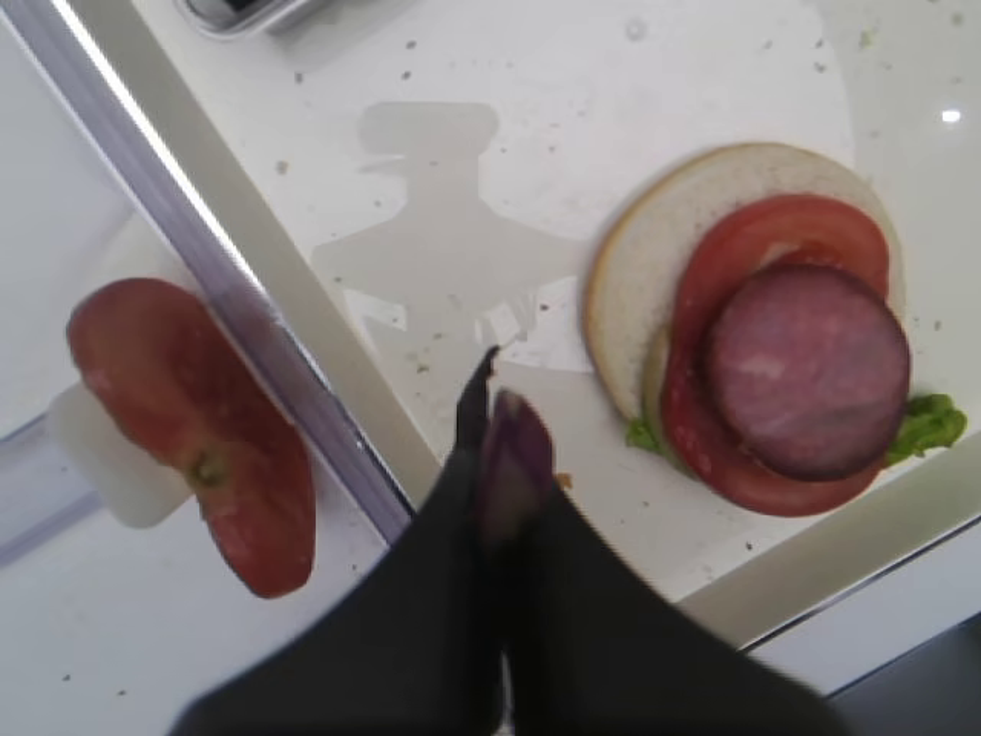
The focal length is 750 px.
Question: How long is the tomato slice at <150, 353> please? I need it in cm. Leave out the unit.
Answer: 9.0

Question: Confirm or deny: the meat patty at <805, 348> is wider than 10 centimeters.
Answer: No.

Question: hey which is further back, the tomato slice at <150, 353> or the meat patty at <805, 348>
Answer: meat patty

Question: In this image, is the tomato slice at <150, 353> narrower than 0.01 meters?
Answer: No.

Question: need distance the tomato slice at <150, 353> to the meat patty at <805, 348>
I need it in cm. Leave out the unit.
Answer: 16.7

